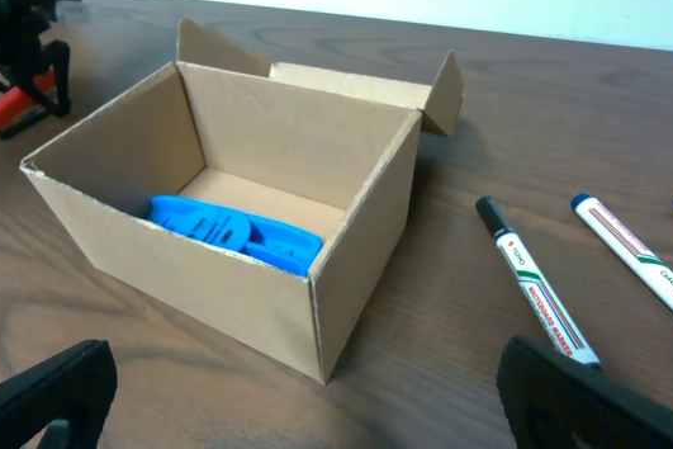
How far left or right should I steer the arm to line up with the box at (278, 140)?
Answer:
Left: 19 mm.
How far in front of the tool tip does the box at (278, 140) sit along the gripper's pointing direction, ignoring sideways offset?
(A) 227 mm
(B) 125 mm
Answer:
(A) 227 mm
